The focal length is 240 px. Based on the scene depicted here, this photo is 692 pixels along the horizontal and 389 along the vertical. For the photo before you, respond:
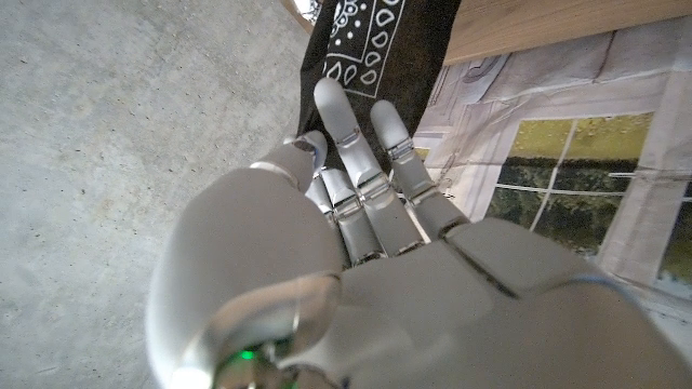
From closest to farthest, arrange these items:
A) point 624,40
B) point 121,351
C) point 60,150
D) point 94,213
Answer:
point 624,40 → point 60,150 → point 94,213 → point 121,351

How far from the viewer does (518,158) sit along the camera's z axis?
0.418 metres

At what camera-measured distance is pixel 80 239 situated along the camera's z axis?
0.623 metres

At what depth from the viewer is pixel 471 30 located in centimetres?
51.6

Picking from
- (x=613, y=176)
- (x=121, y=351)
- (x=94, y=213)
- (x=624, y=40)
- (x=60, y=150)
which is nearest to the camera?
(x=613, y=176)

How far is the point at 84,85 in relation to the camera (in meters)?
0.568

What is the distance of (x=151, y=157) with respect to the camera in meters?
0.666

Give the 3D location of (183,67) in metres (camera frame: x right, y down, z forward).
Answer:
(-0.433, -0.336, 0.660)

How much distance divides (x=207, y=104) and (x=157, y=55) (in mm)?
146

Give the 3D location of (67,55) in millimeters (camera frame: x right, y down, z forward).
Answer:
(-618, -301, 545)

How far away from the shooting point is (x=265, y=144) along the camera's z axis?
825 mm

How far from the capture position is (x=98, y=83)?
22.85 inches

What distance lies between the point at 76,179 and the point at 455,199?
35.00 inches

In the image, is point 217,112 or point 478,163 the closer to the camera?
point 478,163

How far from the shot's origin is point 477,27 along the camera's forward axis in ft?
1.650

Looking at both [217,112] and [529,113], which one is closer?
[529,113]

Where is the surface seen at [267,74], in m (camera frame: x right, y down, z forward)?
(-0.239, -0.378, 0.781)

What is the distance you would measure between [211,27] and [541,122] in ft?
2.699

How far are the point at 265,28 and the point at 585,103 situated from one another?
80.5 cm

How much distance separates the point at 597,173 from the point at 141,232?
99.9 centimetres

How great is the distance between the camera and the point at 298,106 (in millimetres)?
859

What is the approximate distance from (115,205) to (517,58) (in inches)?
40.67

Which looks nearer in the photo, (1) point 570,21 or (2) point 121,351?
(1) point 570,21
